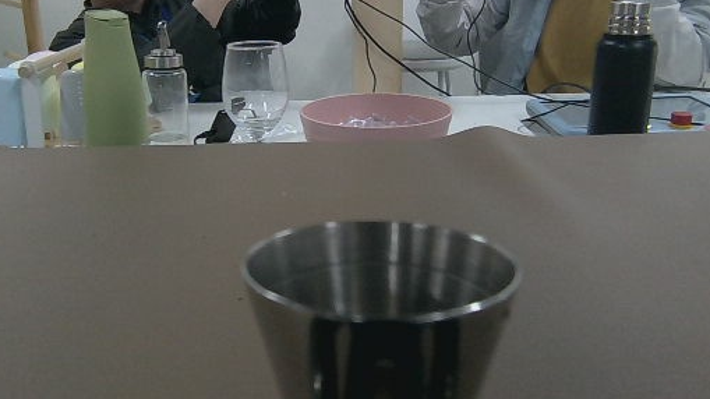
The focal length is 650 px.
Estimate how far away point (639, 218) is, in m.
0.460
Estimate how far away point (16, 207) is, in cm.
51.2
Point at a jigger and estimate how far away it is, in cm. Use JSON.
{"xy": [384, 385], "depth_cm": 16.2}
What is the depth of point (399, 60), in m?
1.248
